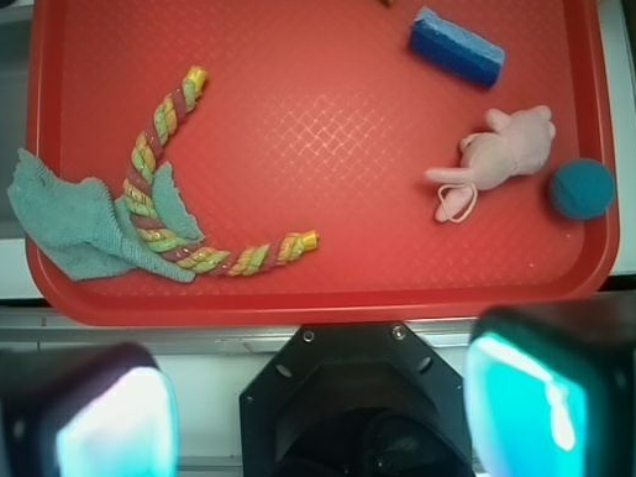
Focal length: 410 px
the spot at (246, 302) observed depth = 28.5 centimeters
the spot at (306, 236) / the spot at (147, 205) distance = 11.4 centimeters
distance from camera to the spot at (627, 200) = 30.1 centimeters
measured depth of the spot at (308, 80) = 29.9 centimeters
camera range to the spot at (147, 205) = 28.6 centimeters
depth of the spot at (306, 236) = 28.6 centimeters
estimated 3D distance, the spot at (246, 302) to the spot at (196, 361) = 5.9 centimeters
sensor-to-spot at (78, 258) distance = 28.1 centimeters
